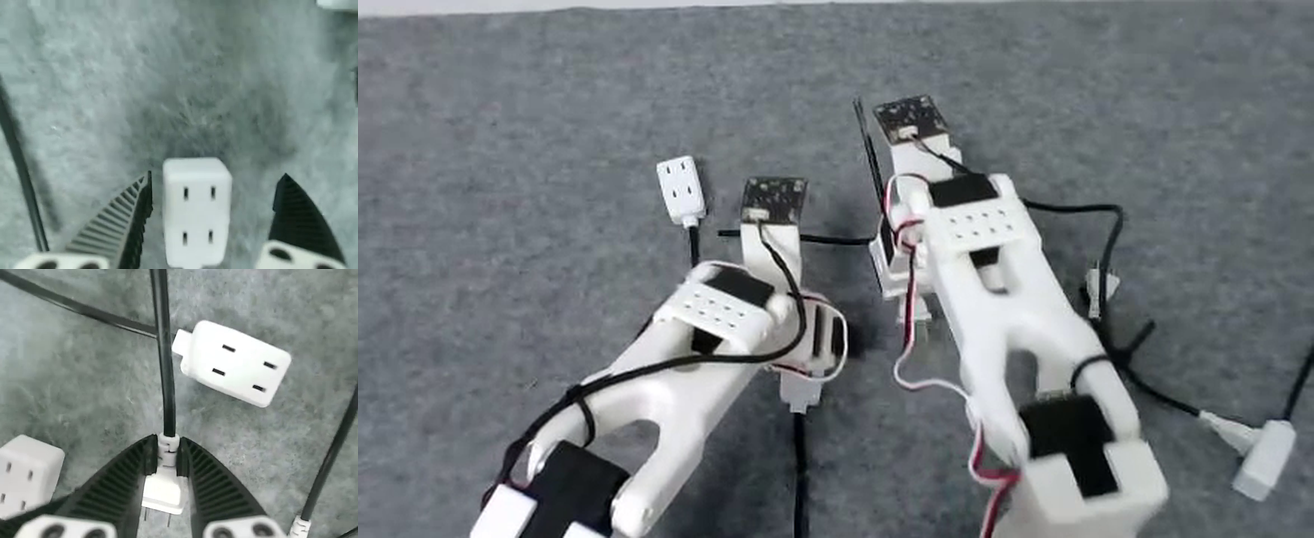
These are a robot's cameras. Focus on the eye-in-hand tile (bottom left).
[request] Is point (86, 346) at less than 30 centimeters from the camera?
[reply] yes
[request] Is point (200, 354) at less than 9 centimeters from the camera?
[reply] no
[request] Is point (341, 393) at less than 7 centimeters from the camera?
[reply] no
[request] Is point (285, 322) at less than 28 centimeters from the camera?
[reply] yes
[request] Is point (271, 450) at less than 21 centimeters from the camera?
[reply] yes
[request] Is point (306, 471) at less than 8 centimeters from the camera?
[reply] no
